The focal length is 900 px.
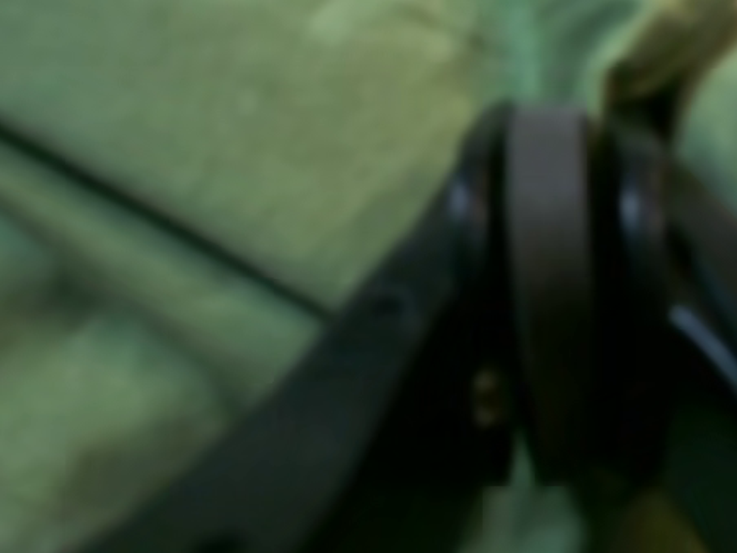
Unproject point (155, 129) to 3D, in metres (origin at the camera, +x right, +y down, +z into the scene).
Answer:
(-0.029, -0.021, 0.136)

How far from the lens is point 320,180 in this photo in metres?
0.129

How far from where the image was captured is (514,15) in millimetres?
125

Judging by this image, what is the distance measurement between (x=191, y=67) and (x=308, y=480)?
86mm

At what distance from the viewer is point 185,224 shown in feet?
0.437

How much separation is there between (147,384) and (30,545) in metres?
0.025

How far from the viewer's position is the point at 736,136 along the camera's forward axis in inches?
4.19

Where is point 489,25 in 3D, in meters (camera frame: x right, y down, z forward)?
(0.017, -0.036, 0.127)

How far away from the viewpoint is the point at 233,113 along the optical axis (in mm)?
134

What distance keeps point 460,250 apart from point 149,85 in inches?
2.58

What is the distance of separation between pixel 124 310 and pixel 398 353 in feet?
0.229

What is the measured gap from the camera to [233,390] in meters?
0.131

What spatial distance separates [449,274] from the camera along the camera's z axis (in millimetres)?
88

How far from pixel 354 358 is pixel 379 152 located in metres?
0.055

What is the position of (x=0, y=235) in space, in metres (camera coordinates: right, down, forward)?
(-0.052, -0.006, 0.147)

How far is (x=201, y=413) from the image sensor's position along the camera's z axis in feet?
0.436

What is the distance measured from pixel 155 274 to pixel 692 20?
0.267 feet

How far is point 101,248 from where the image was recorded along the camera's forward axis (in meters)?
0.138
